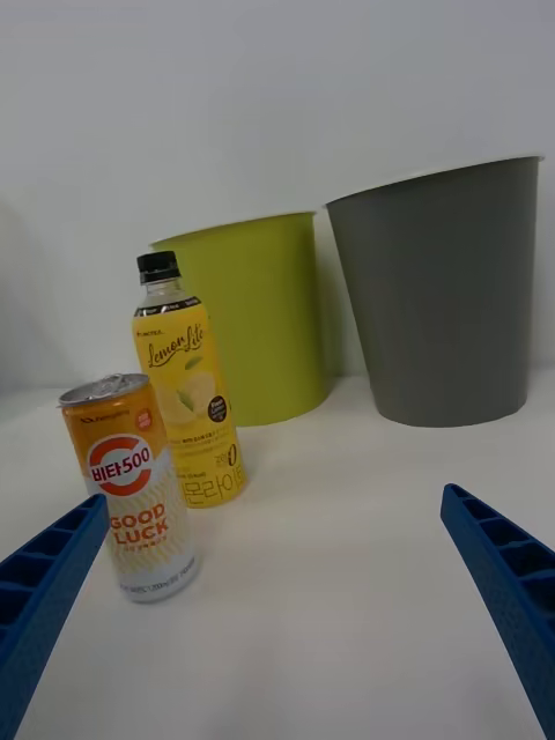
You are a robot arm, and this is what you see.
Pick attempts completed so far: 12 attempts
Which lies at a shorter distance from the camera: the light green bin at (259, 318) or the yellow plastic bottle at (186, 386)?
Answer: yellow plastic bottle
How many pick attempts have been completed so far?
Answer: 12 pick attempts have been completed so far.
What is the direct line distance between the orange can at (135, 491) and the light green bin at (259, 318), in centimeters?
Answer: 27.6
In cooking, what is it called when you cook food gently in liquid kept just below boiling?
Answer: Simmering
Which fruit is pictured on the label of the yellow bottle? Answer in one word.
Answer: Lemon
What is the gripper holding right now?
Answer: Nothing
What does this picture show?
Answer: A drink can and a yellow lemon drink bottle stand on a white surface in front of a green bin and a gray bin, with blue gripper fingers at the edges.
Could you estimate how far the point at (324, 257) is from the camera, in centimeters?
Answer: 59.8
